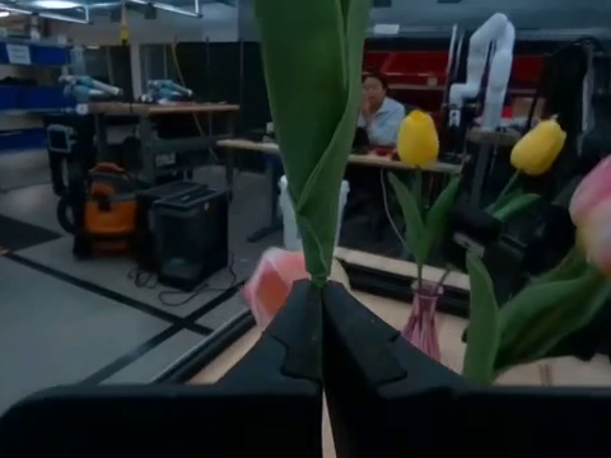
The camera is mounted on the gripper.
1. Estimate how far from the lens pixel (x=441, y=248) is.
0.40 meters.
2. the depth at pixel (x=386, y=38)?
3.77 meters.
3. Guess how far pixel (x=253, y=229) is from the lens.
3.54 meters.
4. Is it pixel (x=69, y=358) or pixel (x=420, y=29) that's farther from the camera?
Pixel (x=420, y=29).
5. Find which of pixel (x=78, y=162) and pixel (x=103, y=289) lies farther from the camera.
Pixel (x=78, y=162).
